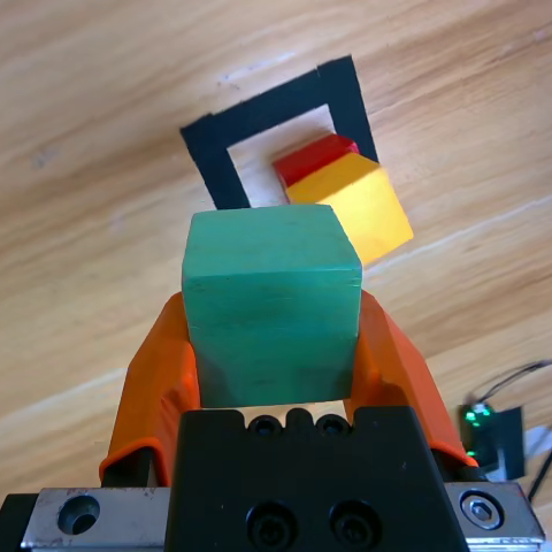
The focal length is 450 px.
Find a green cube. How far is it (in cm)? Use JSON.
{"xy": [270, 301], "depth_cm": 10.2}
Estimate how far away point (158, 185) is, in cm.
26.7
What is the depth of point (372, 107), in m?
0.261
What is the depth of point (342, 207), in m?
0.198
